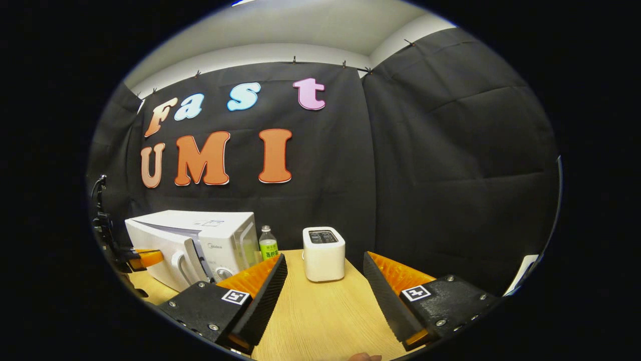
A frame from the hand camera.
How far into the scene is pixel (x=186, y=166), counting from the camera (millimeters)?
656 millimeters
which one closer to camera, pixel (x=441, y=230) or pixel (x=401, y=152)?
pixel (x=441, y=230)
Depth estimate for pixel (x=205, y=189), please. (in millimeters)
690 millimeters
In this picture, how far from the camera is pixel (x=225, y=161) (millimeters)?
718 millimeters
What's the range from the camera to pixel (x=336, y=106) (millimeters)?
892 millimeters
